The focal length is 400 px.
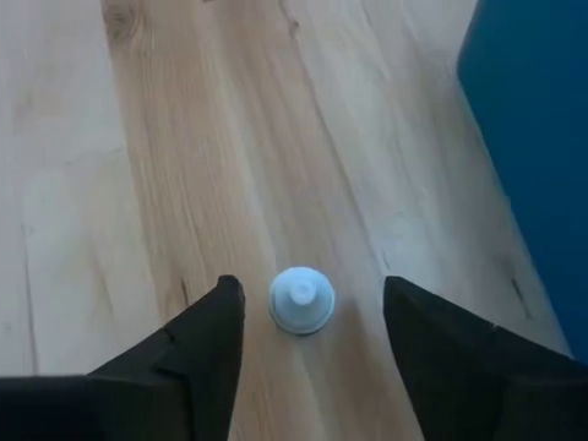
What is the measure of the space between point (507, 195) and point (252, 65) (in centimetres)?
11.0

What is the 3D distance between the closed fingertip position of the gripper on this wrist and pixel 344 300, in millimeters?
30

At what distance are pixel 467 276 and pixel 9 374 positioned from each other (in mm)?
160

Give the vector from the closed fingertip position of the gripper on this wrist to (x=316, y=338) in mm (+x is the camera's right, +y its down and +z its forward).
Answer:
(2, 20, 23)

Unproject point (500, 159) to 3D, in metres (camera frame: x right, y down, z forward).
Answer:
(0.074, -0.022, 0.145)

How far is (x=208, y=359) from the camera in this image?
68 mm

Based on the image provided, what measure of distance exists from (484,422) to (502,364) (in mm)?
11

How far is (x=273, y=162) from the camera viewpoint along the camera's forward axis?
5.93 inches

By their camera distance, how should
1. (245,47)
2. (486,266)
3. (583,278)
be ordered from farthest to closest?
(245,47) → (486,266) → (583,278)

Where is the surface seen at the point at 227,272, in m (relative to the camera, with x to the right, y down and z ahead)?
(-0.024, 0.018, 0.138)

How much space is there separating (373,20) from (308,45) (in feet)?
0.101

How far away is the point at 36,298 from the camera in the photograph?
13.5cm

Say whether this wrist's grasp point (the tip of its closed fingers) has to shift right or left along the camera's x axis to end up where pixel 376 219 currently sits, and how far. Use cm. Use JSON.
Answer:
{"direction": "right", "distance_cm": 2.4}

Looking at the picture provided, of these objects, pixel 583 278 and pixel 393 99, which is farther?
pixel 393 99

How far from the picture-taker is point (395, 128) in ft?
0.510

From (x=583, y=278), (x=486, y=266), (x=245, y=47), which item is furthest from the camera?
(x=245, y=47)

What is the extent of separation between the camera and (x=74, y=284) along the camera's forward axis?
5.37 inches

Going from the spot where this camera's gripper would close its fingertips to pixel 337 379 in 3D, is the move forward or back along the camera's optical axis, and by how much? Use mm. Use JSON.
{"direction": "forward", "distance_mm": 19}

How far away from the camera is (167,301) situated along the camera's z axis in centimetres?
13.5

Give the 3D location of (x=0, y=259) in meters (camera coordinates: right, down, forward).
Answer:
(-0.107, 0.014, 0.139)

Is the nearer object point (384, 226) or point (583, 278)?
point (583, 278)

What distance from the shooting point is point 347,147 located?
15.3 centimetres

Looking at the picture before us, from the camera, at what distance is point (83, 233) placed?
0.466 ft

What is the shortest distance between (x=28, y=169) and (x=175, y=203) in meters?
0.061

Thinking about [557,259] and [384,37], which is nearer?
[557,259]

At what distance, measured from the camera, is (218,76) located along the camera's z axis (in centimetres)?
16.1

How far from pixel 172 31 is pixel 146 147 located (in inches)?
2.19
